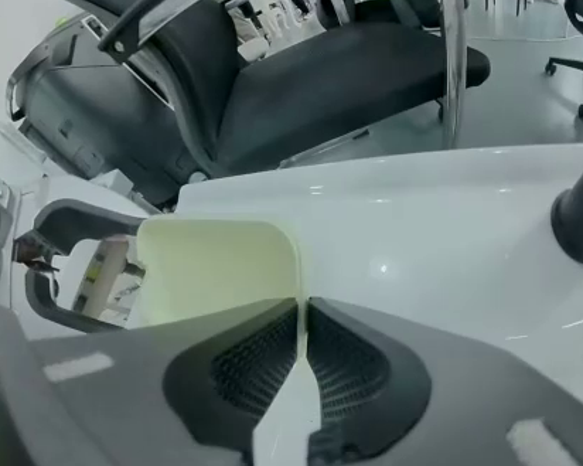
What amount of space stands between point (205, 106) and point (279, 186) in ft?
0.603

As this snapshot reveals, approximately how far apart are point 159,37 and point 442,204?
291 millimetres

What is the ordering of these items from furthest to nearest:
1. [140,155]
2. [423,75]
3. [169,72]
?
[140,155], [423,75], [169,72]

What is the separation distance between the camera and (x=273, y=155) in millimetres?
285

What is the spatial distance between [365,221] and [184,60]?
25.3 centimetres

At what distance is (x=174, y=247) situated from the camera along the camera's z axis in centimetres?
14.0

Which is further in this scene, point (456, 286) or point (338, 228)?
point (338, 228)

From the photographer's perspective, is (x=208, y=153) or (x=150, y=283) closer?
(x=150, y=283)

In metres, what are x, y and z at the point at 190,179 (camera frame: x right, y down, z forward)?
(-0.499, -0.249, 0.968)

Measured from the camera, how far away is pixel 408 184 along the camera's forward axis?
4.89 inches

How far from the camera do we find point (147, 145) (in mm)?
775

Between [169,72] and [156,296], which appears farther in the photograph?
[169,72]

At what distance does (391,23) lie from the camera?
1.072ft

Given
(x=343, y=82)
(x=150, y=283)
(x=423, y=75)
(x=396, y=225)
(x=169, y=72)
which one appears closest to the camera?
(x=396, y=225)

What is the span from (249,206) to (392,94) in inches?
9.12

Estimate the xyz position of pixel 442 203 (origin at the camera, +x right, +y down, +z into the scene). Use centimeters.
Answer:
(9.3, -1.5, 11.2)

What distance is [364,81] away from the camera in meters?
0.246

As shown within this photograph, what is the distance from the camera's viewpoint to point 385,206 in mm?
129

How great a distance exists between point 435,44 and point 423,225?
1.178ft

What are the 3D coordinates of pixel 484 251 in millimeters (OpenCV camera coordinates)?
(107, 15, 94)

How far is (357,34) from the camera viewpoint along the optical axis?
1.138 feet

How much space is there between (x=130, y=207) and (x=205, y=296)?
0.086 meters

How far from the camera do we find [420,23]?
1.177 ft
